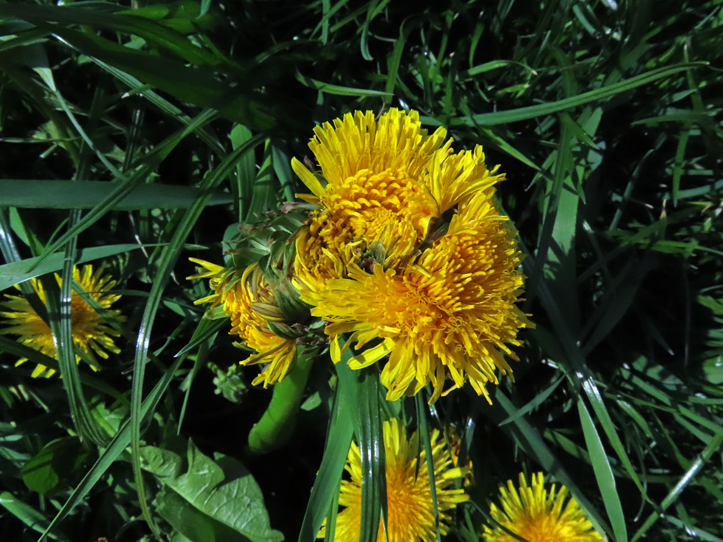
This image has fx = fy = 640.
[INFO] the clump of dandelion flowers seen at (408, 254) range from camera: 16.7 cm.
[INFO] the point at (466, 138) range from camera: 23.3 cm.
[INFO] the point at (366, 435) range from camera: 18.9 cm.
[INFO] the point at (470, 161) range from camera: 17.1 cm.
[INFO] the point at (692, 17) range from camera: 24.2 cm.
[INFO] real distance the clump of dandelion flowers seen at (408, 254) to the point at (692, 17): 16.3 cm.
